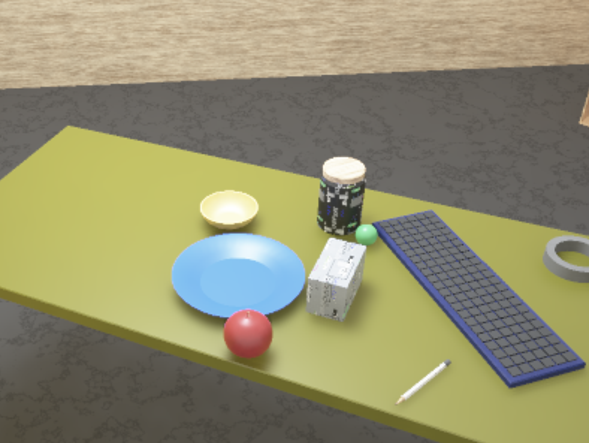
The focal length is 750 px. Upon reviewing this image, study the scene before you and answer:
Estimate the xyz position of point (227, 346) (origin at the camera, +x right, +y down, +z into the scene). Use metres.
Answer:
(-0.103, 0.194, 1.167)

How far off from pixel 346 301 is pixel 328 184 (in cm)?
25.4

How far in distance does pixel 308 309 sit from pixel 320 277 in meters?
0.068

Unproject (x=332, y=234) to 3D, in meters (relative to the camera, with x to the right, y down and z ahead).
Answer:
(0.070, 0.025, 1.460)

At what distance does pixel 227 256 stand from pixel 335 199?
0.223 m

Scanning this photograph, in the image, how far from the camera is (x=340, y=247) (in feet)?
4.300

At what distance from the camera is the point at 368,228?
1423 millimetres

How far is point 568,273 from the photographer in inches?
54.38

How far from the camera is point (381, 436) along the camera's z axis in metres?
1.917

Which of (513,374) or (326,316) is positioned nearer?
(513,374)

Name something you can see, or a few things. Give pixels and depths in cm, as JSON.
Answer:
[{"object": "jar", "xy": [341, 196], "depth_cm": 140.8}, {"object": "plate", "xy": [238, 274], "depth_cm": 135.0}, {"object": "keyboard", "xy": [477, 301], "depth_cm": 130.4}, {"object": "bowl", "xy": [229, 210], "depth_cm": 151.3}]

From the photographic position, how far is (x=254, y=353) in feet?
3.799

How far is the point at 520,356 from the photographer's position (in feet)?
3.950

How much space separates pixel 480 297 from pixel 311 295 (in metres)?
0.286

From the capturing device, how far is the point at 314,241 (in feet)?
4.748

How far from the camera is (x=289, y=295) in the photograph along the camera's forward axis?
1.289 metres
